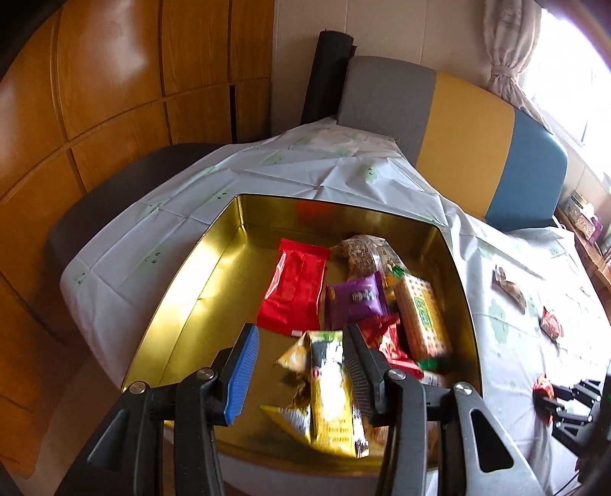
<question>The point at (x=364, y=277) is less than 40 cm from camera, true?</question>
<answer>yes</answer>
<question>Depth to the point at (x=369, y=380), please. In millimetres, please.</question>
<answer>74 mm</answer>
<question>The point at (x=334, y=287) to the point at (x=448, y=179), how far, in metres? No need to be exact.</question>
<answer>0.88 m</answer>
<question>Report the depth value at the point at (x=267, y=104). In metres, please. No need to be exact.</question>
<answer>1.12 m</answer>
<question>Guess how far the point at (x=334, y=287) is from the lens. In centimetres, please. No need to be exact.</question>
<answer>23 cm</answer>
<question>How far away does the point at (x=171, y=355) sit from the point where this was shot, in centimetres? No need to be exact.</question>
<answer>19 cm</answer>
